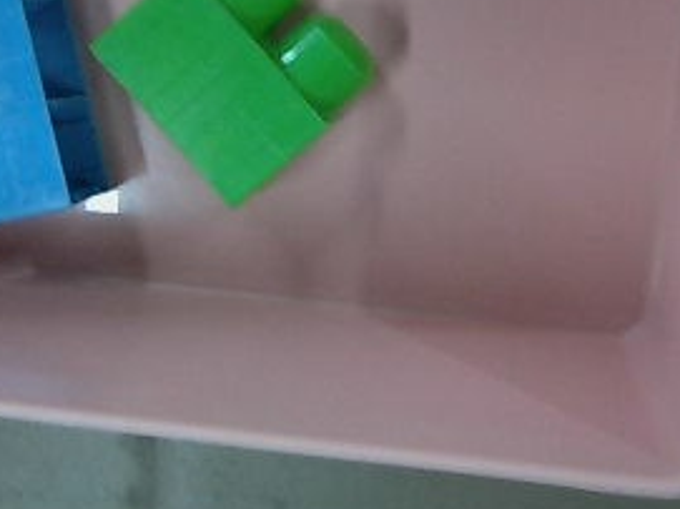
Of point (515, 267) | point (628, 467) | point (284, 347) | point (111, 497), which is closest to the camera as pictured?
point (628, 467)

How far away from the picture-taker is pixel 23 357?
315 millimetres

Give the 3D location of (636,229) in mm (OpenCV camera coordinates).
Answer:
(90, -8, 351)

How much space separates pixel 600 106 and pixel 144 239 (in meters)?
0.15

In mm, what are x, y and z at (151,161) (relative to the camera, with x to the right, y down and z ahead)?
(-60, -30, 374)

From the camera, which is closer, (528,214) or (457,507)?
(528,214)

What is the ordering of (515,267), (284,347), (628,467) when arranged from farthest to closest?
1. (515,267)
2. (284,347)
3. (628,467)

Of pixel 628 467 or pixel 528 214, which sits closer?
pixel 628 467

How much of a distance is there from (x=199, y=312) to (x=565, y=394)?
11.7 centimetres

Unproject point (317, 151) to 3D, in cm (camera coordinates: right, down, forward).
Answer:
(-0.7, -3.2, 36.3)

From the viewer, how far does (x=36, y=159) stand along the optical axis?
1.130 ft

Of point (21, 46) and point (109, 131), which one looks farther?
point (109, 131)

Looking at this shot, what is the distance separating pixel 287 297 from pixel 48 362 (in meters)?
0.09

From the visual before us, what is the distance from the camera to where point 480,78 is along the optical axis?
0.35 metres

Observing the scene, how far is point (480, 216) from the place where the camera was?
1.176ft

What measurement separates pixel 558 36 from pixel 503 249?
6.7 cm

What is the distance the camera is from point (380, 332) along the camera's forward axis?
35.5 cm

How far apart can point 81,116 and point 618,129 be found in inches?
6.47

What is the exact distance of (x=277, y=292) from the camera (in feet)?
1.23

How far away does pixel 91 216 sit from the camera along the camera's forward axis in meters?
0.38

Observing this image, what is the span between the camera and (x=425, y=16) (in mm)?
350

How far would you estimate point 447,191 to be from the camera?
35.9 cm

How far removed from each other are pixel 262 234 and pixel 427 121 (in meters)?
0.06
